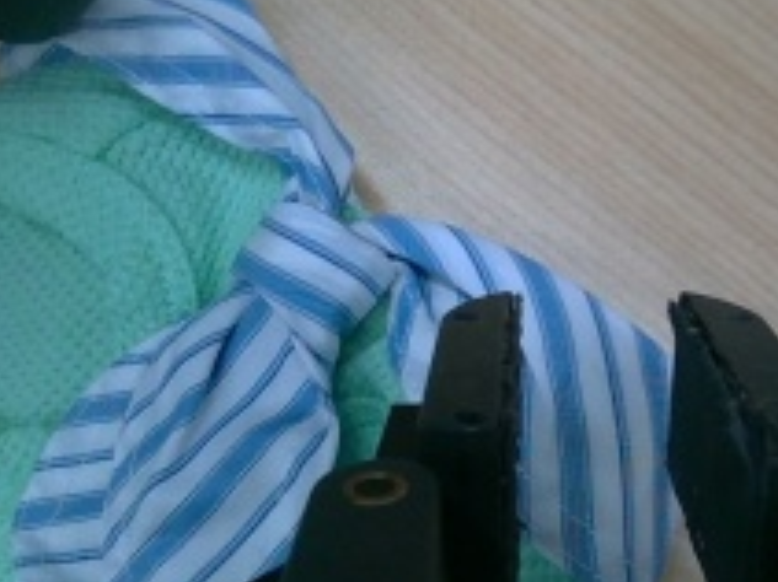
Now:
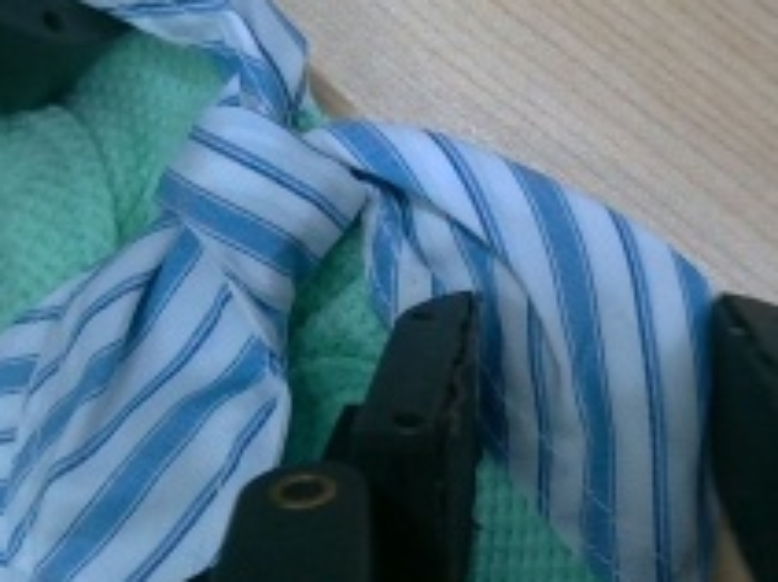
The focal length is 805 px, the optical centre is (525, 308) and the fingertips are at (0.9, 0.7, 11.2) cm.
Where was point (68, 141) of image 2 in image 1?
[153, 226]
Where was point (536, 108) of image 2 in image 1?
[508, 212]
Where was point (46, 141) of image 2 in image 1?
[134, 225]
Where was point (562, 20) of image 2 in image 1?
[530, 144]
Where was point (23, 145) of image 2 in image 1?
[115, 226]
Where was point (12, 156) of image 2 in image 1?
[106, 235]
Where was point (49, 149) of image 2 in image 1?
[138, 231]
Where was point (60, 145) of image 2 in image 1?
[147, 229]
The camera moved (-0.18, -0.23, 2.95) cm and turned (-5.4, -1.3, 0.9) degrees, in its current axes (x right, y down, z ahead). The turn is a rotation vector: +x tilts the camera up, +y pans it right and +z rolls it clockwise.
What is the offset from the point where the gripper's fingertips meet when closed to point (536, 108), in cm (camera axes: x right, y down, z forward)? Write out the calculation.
Same point in image 1: (508, 212)
Lens distortion: small
With the camera's turn undone = (508, 212) rotated by (5.4, 1.3, -0.9) degrees = (524, 134)
Parallax in y = 134 - 108 = 26 px
Pixels from centre = 134 - 308 = -174 px
Depth = (focal length * move down - pixels from centre * move ahead) / parallax = (805 * (-0.23) - (-174) * 2.95) / 26 = (-185.15 - (-513.3)) / 26 = 328.15 / 26 = 12.6 cm
Right of the camera = (x - centre x) * depth / focal length = (536 - 525) * 12.6 / 805 = 0.2 cm
Down from the camera = (y - centre y) * depth / focal length = (108 - 308) * 12.6 / 805 = -3.1 cm
Offset = (right, down, depth) - fingertips = (0.2, -3.1, 12.6) - (0.9, 0.7, 11.2) = (-0.7, -3.8, 1.4) cm
Is that point where the fingertips would close? no
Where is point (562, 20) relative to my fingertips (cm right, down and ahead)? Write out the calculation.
Same point in image 1: (530, 144)
Lens distortion: small
With the camera's turn undone = (530, 144) rotated by (5.4, 1.3, -0.9) degrees = (545, 63)
Parallax in y = 63 - 20 = 43 px
Pixels from centre = 63 - 308 = -245 px
Depth = (focal length * move down - pixels from centre * move ahead) / parallax = (805 * (-0.23) - (-245) * 2.95) / 43 = (-185.15 - (-722.75)) / 43 = 537.6 / 43 = 12.5 cm
Right of the camera = (x - centre x) * depth / focal length = (562 - 525) * 12.5 / 805 = 0.6 cm
Down from the camera = (y - centre y) * depth / focal length = (20 - 308) * 12.5 / 805 = -4.5 cm
Offset = (right, down, depth) - fingertips = (0.6, -4.5, 12.5) - (0.9, 0.7, 11.2) = (-0.3, -5.2, 1.3) cm
Is that point where the fingertips would close? no
